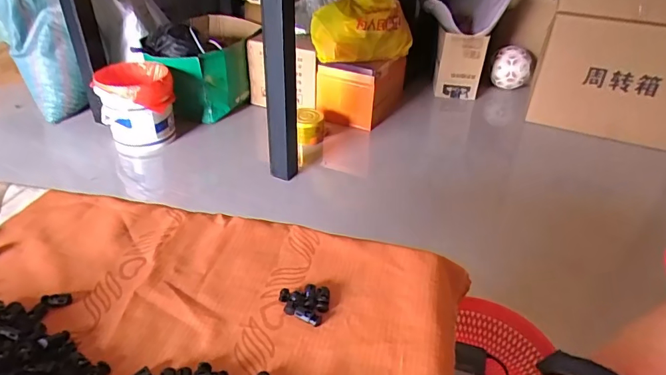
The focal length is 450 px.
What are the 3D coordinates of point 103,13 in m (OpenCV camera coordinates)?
(-0.907, -0.686, 1.785)

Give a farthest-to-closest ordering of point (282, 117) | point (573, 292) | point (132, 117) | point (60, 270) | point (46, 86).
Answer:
1. point (573, 292)
2. point (46, 86)
3. point (132, 117)
4. point (282, 117)
5. point (60, 270)

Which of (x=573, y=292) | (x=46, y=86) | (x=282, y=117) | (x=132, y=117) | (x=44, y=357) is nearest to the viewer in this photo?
(x=44, y=357)

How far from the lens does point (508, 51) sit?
7.922ft

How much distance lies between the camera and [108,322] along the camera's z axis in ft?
1.46

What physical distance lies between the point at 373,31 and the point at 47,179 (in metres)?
1.52

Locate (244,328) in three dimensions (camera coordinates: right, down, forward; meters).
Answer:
(-0.087, 0.138, 0.443)

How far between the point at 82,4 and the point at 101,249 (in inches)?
54.16

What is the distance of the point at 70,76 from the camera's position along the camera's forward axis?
1788 millimetres

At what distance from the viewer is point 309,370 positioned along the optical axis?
1.336ft

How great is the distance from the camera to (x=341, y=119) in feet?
6.38

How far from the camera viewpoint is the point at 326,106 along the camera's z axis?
1892 millimetres

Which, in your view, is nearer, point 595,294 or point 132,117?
point 132,117

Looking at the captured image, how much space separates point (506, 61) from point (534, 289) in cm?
120.5

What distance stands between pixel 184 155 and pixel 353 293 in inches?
56.77

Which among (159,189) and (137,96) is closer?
(137,96)

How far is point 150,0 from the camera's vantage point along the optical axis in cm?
200.8

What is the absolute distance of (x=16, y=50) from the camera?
5.661ft

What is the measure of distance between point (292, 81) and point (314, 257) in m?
0.90

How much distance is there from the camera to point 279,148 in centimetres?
150.4

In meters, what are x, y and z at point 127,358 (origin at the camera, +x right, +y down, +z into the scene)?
(-0.187, 0.156, 0.412)

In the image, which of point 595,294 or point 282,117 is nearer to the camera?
point 282,117

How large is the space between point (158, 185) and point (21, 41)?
750 millimetres
